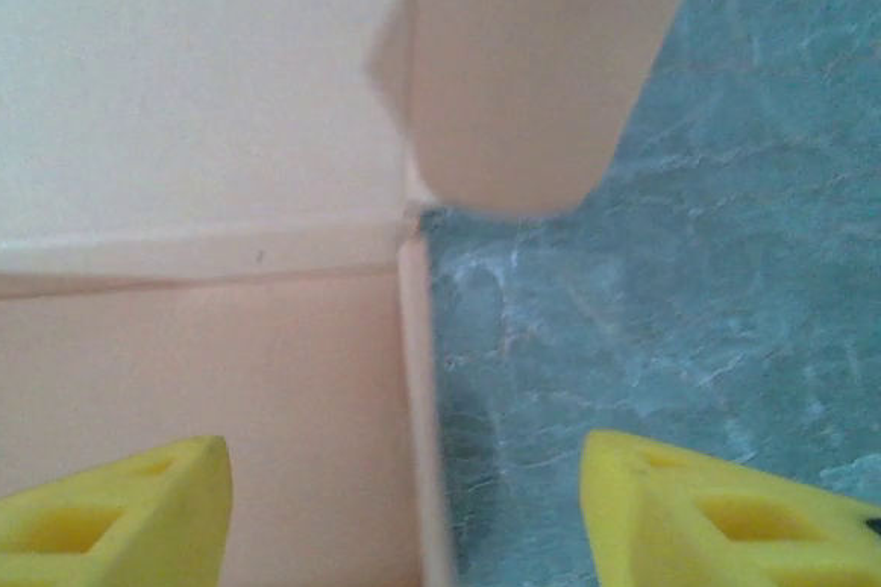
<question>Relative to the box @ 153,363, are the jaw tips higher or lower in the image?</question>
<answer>lower</answer>
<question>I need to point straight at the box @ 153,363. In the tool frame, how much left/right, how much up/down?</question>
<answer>left: 69 mm, down: 31 mm</answer>
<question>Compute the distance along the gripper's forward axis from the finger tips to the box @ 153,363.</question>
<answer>approx. 64 mm</answer>
